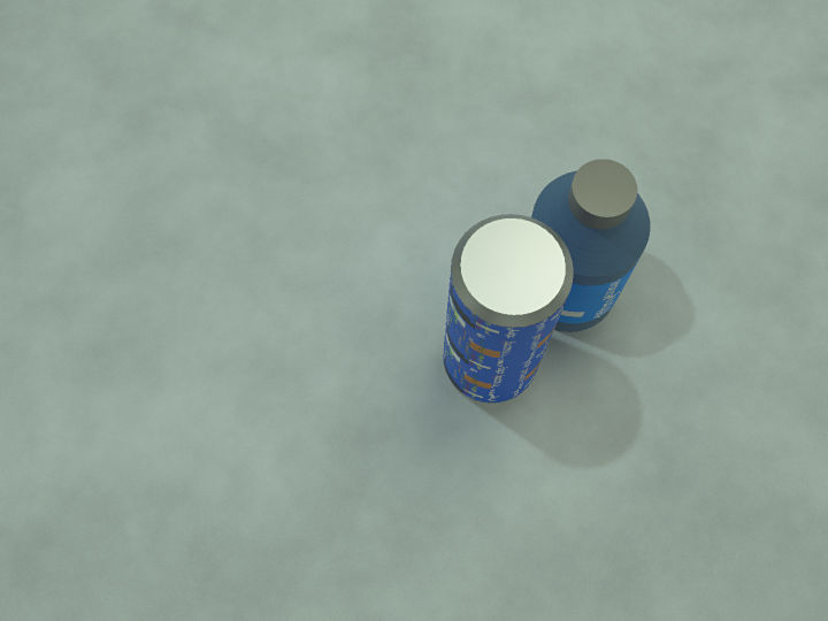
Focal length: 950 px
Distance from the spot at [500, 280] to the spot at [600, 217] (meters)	0.06
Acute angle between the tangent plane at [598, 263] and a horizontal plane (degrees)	55
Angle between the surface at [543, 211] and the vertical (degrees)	35
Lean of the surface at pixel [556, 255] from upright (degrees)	89
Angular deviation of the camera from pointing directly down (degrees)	20
